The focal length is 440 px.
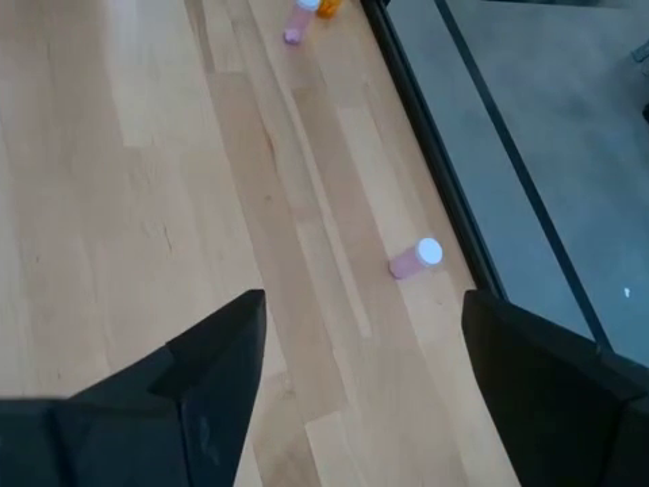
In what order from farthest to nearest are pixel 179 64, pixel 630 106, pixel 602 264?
1. pixel 630 106
2. pixel 602 264
3. pixel 179 64

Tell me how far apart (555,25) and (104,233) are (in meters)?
2.741

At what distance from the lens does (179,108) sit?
442 mm

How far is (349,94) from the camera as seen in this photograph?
534 mm

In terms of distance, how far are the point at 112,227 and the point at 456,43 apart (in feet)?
6.638

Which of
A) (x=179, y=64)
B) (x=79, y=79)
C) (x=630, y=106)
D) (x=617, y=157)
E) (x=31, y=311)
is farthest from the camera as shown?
(x=630, y=106)

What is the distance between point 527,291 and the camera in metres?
1.655

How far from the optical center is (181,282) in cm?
38.6

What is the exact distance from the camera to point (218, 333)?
0.083 meters

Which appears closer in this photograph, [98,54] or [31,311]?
[31,311]

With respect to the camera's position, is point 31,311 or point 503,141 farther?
point 503,141

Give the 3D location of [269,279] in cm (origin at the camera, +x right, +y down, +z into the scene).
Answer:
(-5.2, 3.4, 41.8)

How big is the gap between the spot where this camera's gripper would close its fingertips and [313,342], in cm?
31.3

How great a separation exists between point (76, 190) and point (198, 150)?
116 millimetres

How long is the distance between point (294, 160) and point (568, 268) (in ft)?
5.462

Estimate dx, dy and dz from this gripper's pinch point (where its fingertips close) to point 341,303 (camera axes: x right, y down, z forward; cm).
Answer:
(0.8, 4.1, 32.7)

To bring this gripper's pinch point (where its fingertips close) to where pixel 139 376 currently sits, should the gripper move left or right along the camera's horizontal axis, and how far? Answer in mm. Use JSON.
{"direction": "left", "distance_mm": 37}

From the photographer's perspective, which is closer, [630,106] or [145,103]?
[145,103]

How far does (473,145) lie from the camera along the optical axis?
5.957 feet

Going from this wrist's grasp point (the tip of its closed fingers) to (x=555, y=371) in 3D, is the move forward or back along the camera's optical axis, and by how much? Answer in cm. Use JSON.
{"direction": "back", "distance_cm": 3.6}

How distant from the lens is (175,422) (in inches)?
2.42

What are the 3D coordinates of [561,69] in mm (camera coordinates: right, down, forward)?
(1220, -892, 2257)

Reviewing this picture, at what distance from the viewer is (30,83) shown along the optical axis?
0.395 metres

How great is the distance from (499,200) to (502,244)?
0.620ft

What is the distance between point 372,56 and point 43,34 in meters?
0.370

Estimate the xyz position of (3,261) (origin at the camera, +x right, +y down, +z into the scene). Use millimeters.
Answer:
(-253, 14, 340)

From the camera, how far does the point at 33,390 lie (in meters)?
0.320
